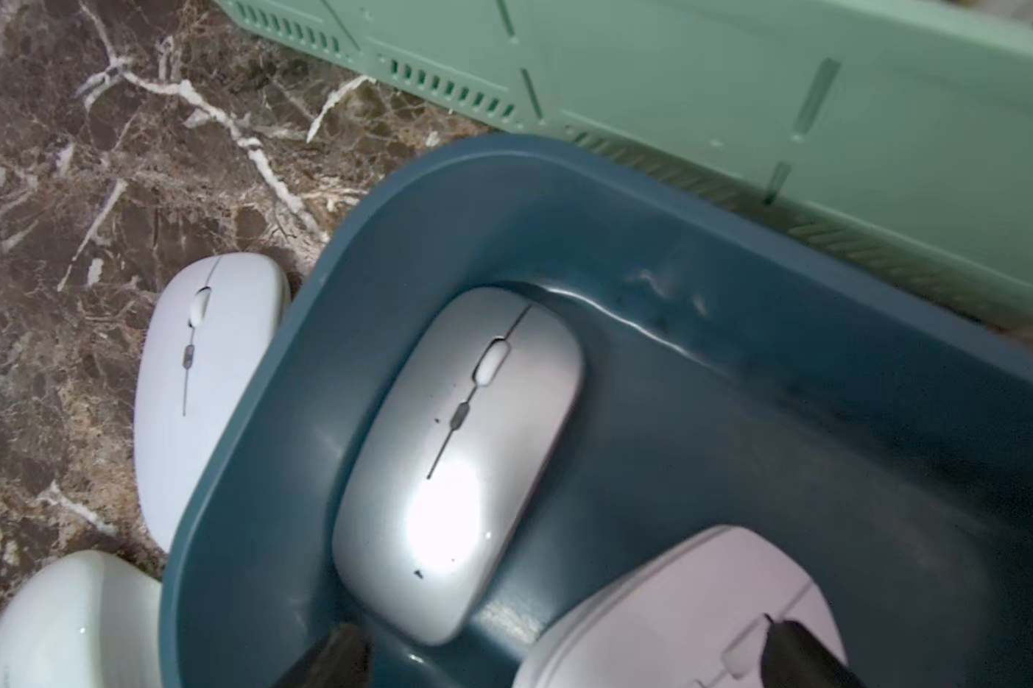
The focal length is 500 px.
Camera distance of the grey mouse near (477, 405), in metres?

0.153 m

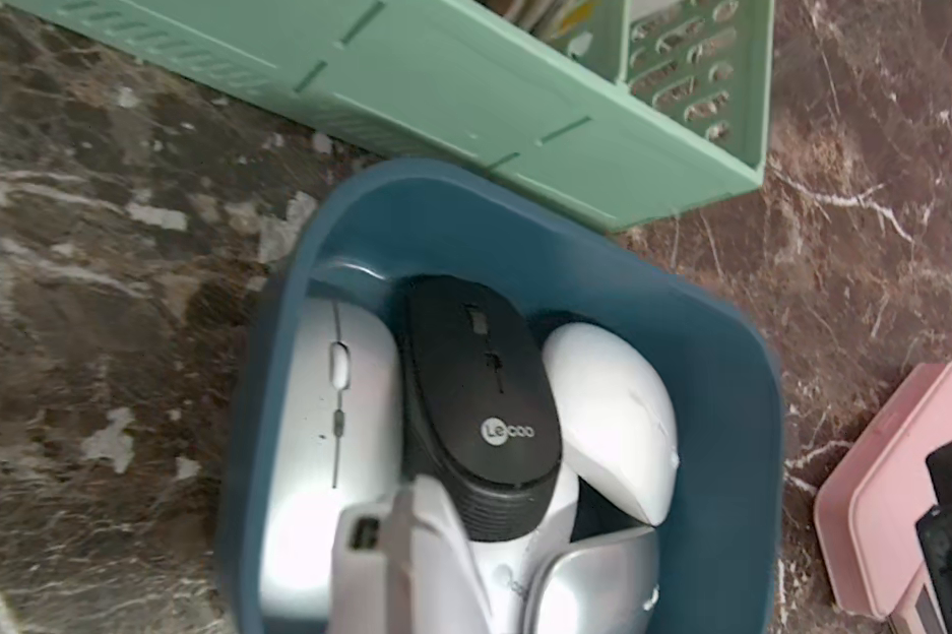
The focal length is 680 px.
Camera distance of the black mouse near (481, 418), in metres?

0.241 m

